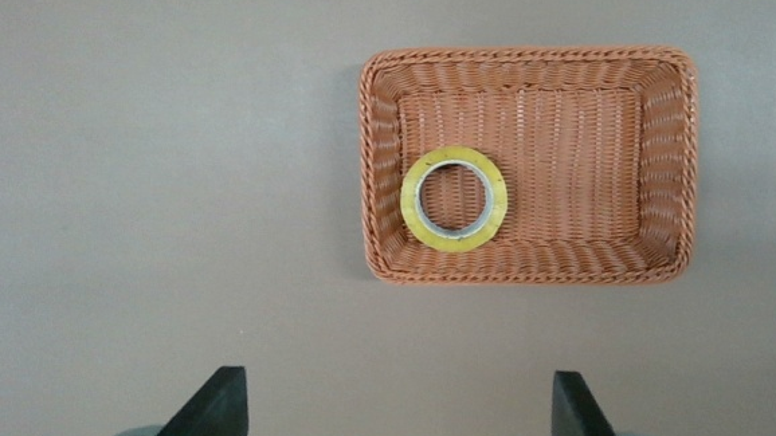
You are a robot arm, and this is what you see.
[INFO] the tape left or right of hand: right
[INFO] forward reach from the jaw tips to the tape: 0.41 m
